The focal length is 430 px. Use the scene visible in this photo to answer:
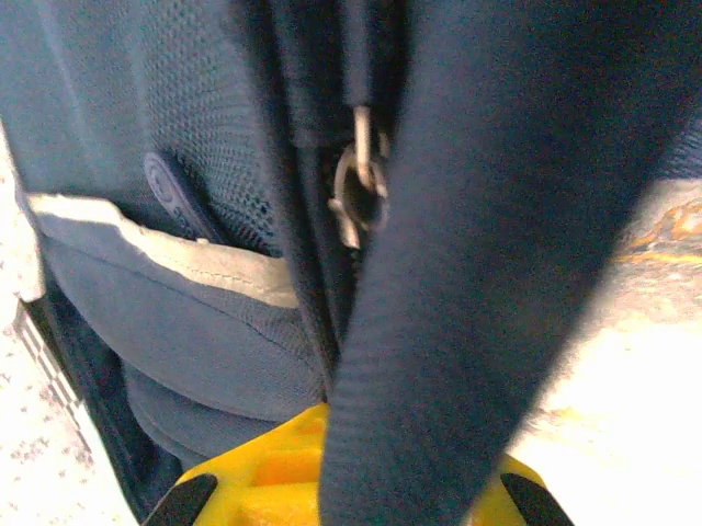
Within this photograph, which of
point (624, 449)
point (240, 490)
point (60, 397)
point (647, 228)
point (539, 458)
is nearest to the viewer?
point (240, 490)

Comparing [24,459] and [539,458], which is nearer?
[539,458]

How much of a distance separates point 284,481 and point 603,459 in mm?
127

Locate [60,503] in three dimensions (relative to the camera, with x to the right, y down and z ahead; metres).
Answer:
(-0.443, 0.365, 0.644)

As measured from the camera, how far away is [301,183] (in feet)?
0.30

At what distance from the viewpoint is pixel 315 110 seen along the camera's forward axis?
0.285ft

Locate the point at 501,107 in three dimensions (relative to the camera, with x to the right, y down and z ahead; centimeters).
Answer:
(2.5, -2.6, 7.1)

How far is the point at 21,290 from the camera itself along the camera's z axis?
67.3 cm

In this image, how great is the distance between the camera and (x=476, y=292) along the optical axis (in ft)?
0.24

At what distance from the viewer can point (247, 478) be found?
63 mm

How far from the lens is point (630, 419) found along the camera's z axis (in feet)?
0.45

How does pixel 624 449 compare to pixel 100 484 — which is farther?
pixel 100 484

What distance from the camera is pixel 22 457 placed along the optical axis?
0.63 metres

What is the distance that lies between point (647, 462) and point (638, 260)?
0.233 feet

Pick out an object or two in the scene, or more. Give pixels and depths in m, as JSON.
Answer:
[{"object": "bag", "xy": [472, 252], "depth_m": 0.072}]

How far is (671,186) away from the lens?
0.11 m
